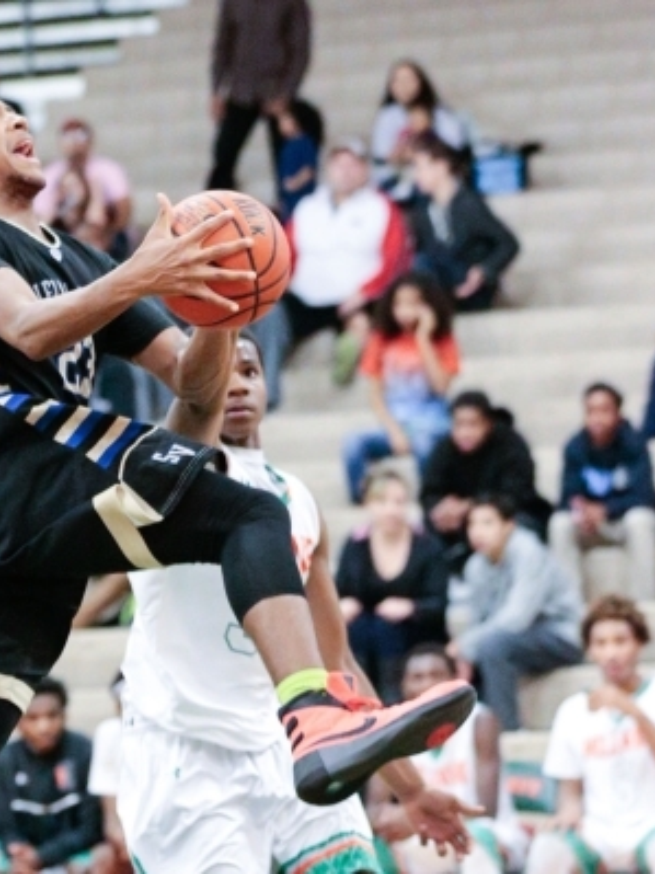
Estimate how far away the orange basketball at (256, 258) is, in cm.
497.3
